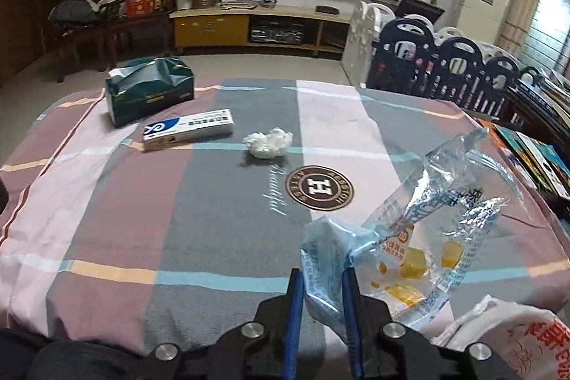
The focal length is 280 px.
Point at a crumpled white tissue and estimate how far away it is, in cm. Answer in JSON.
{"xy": [268, 143], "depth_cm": 34.2}
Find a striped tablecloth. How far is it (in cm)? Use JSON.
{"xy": [103, 210], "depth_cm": 25.6}
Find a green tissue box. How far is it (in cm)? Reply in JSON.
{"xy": [149, 95], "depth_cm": 37.4}
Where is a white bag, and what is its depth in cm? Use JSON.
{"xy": [530, 352], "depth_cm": 25.5}
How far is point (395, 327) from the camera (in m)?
0.076
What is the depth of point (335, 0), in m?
2.095
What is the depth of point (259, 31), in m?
1.909
